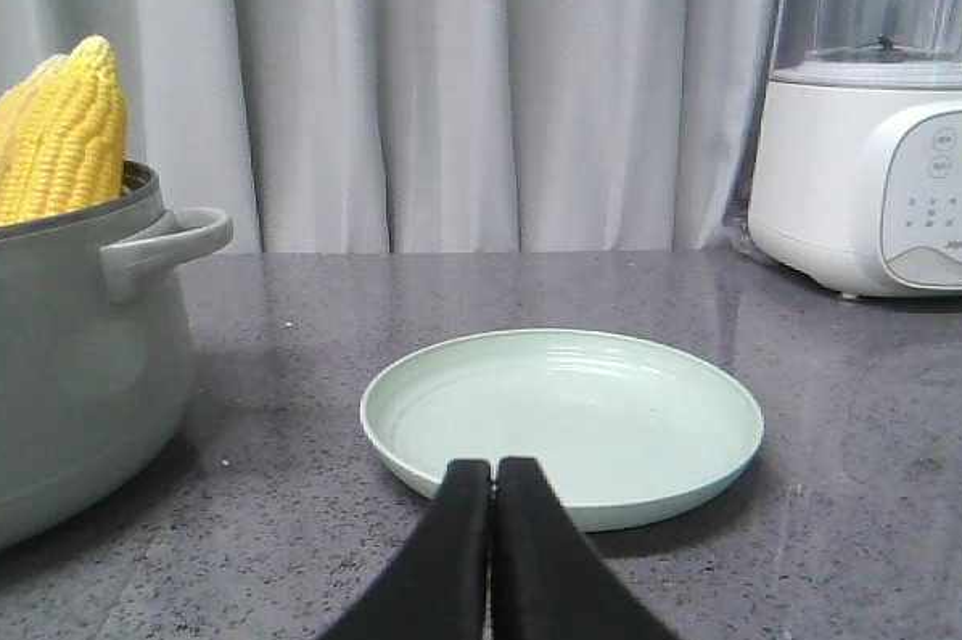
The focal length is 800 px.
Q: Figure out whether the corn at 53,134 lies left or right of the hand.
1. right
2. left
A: 2
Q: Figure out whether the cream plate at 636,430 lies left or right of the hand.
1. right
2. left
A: 1
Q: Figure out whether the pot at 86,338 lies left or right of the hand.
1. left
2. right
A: 1
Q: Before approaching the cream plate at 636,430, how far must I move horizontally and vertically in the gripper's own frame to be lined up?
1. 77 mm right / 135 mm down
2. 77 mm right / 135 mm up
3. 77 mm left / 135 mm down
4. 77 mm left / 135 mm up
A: 1
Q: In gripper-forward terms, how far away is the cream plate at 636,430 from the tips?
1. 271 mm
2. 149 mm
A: 1
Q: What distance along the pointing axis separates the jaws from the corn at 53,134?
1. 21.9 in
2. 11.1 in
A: 2
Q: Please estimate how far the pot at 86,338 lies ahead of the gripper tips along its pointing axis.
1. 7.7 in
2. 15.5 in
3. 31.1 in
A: 1
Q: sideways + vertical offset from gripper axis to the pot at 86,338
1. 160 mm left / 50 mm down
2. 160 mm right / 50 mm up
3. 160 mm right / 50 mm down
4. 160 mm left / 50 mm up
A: 1
